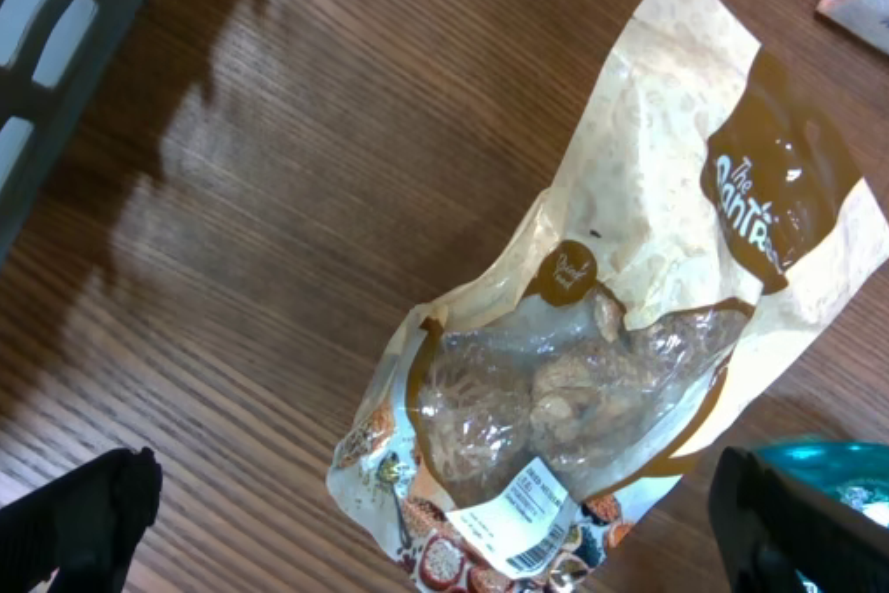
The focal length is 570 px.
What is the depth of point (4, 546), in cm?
6.5
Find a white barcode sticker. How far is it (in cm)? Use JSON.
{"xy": [517, 525], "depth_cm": 19.4}
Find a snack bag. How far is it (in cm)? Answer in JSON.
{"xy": [702, 240], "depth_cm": 17.4}
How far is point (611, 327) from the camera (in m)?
0.19
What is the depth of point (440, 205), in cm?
21.0
